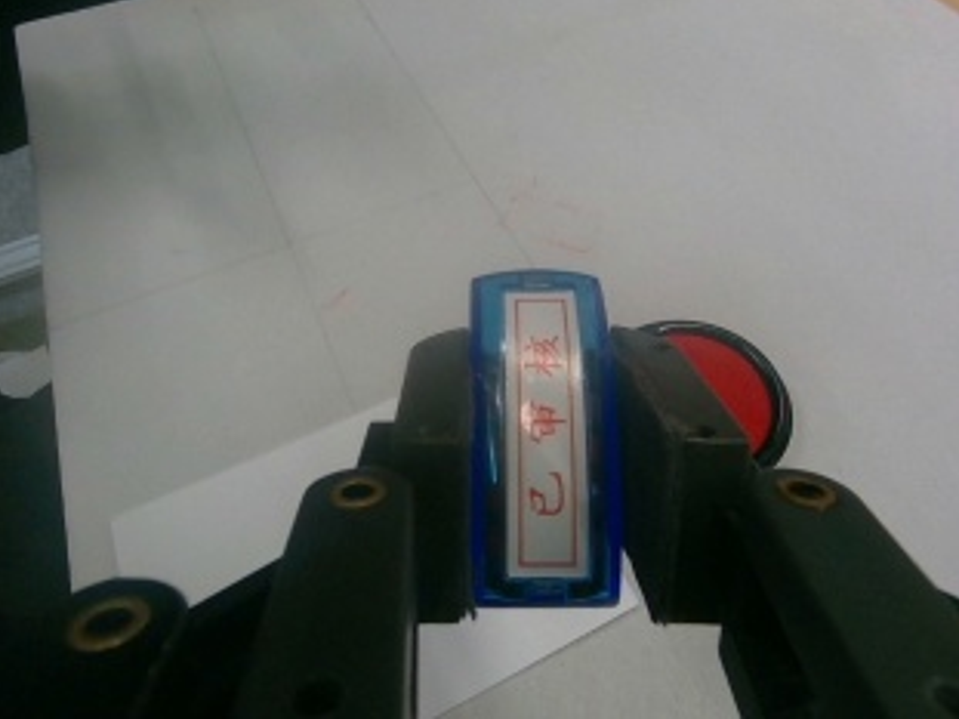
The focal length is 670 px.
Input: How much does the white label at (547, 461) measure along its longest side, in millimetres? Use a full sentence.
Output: At its longest, the white label at (547, 461) measures roughly 41 mm.
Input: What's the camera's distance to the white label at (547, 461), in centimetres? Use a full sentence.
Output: The camera is separated from the white label at (547, 461) by 9.0 cm.
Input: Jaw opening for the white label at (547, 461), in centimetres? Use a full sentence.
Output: The real-world width of the white label at (547, 461) is close to 1.0 cm.
